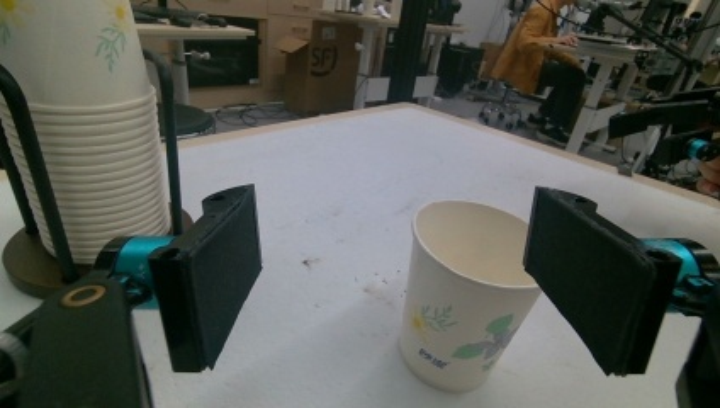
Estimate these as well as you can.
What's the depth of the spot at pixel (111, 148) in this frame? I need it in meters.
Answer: About 0.197 m from the camera.
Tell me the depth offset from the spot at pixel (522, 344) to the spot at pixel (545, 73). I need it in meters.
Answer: It's 2.717 m farther away.
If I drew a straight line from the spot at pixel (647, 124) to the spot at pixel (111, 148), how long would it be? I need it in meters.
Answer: I'd say 0.474 m.
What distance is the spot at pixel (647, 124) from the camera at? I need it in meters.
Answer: I'd estimate 0.381 m.
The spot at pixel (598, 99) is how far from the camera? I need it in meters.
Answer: The depth is 2.290 m.
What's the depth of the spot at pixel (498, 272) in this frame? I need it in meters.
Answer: About 0.202 m.
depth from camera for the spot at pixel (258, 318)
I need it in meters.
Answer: Roughly 0.219 m from the viewpoint.
